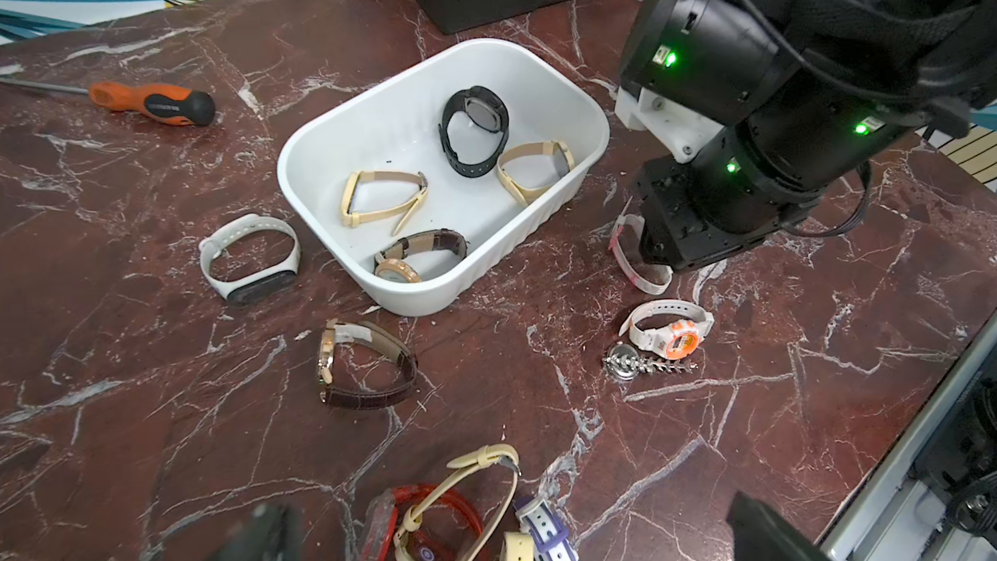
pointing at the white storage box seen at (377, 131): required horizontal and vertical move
left 116mm, up 9mm
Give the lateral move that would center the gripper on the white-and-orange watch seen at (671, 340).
right 118mm
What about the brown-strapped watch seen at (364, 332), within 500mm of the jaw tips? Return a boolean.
true
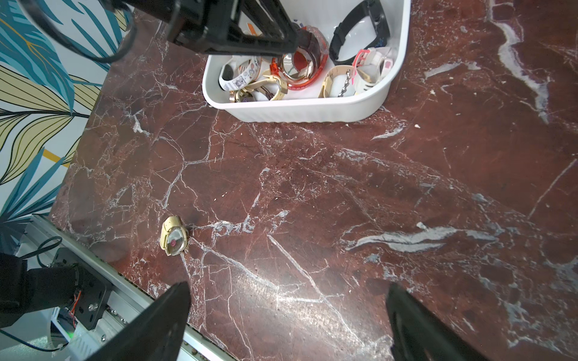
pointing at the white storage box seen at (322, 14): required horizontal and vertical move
right 51mm, up 151mm
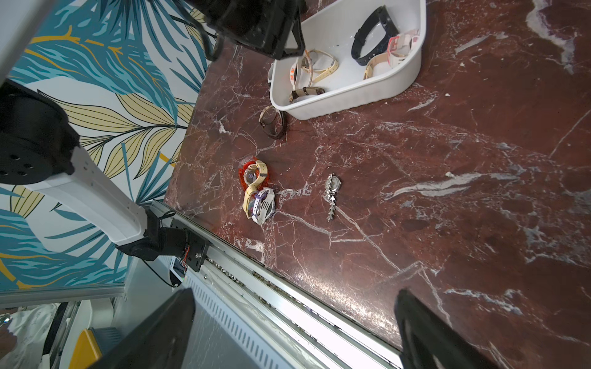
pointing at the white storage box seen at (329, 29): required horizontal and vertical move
right 69mm, up 150mm
